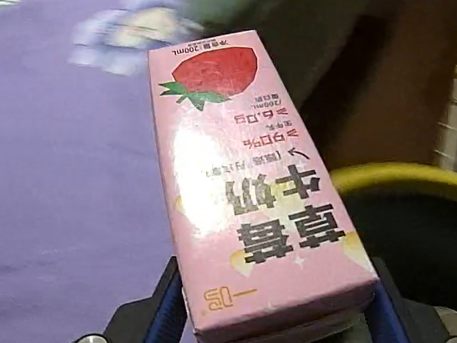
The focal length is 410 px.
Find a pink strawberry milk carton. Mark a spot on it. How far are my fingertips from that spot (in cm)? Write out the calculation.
Where the fingertips would meet: at (278, 279), depth ~ 12.9 cm
Pink strawberry milk carton: at (272, 261), depth ~ 9.9 cm
Ahead = object depth - fingertip depth = 9.9 - 12.9 = -3.0 cm
Right of the fingertips ~ -0.2 cm
Down from the fingertips ~ -1.3 cm
Distance = sqrt(ahead**2 + right**2 + down**2) = sqrt((-3.0)**2 + (-0.2)**2 + (-1.3)**2) = 3.3 cm
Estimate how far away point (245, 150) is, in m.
0.122
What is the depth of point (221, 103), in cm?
13.5
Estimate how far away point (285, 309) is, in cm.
9.2
